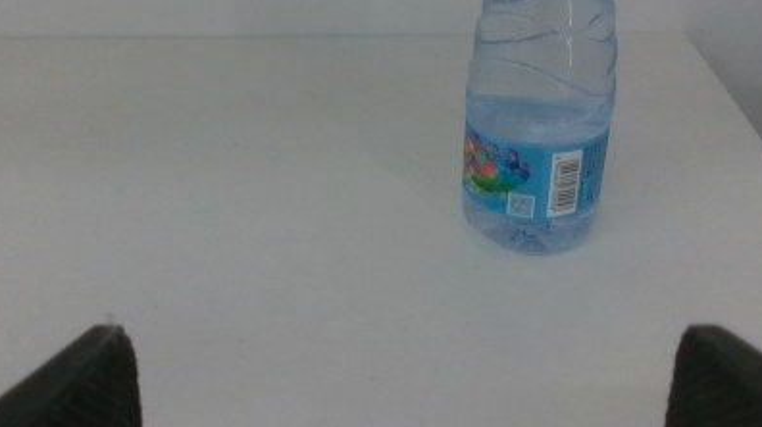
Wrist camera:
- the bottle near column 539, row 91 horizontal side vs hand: Right
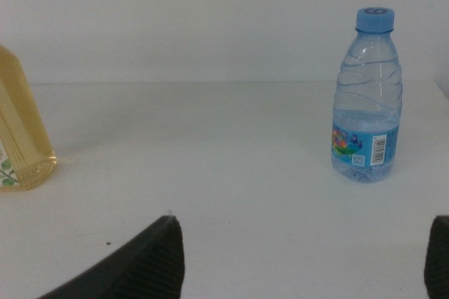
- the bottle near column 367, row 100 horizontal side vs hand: Right
